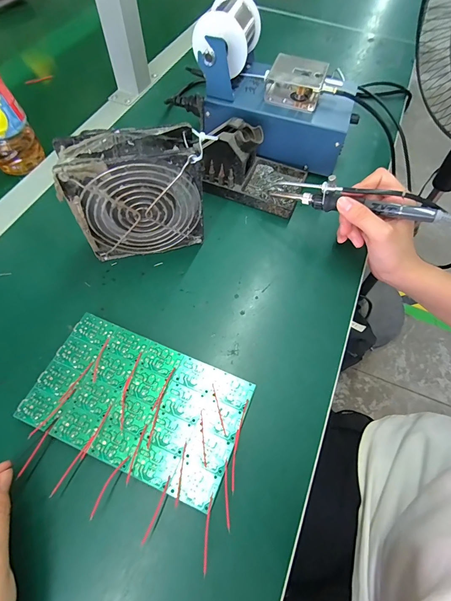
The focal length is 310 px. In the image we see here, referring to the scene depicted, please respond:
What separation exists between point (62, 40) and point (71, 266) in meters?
0.757

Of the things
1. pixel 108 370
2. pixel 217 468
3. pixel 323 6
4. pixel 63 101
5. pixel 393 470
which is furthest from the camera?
pixel 323 6

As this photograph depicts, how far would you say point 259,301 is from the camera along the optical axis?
0.330 meters

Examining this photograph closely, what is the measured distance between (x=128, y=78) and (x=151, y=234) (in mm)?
324

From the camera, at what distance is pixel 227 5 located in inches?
14.85

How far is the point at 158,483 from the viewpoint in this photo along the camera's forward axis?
23.6cm

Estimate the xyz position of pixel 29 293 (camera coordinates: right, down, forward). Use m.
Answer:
(-0.204, -0.008, 0.324)

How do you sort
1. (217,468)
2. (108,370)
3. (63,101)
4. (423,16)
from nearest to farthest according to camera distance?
1. (217,468)
2. (108,370)
3. (423,16)
4. (63,101)

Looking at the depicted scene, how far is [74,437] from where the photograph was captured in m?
0.248

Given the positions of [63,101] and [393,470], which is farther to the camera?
[63,101]

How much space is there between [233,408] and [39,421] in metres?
0.158

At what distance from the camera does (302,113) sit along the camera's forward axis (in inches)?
14.86

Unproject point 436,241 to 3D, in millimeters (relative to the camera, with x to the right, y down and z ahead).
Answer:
(1000, -278, 1472)

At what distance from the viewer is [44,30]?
28.71 inches

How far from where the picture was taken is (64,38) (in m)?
0.752

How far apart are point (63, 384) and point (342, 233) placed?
0.316 metres

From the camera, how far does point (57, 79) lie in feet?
2.603

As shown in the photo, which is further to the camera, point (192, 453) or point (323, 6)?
point (323, 6)

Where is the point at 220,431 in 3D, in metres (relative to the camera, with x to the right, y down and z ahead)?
(-0.004, 0.107, 0.255)

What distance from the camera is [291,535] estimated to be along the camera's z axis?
24.0 cm

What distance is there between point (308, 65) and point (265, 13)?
45.3cm

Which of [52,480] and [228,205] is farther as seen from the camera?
[228,205]

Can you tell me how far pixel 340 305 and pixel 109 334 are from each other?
234 mm
